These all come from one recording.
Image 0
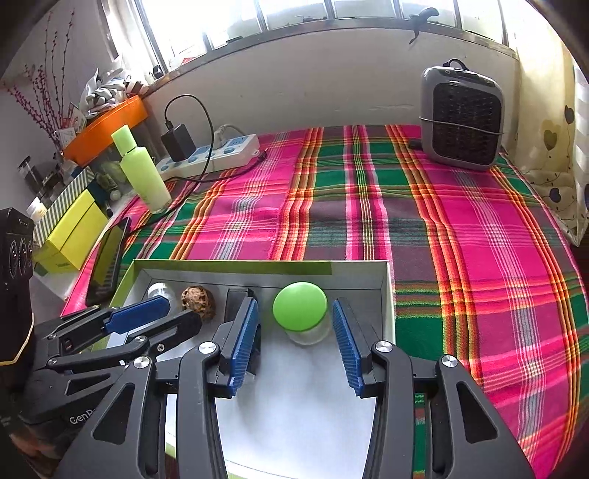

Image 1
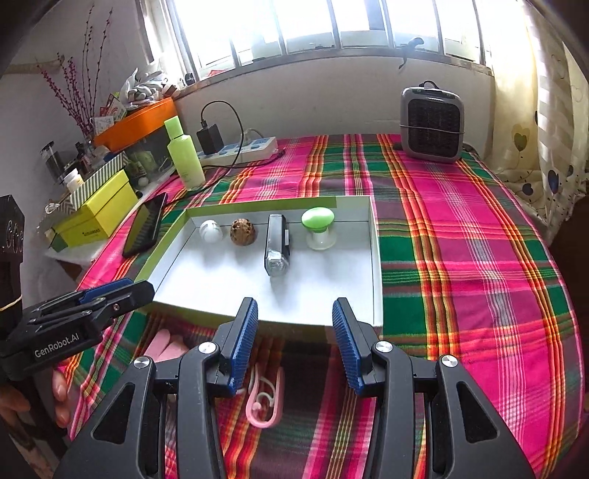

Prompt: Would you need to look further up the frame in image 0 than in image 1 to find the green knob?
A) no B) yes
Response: A

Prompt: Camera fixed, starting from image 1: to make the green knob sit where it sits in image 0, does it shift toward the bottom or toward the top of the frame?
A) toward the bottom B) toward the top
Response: A

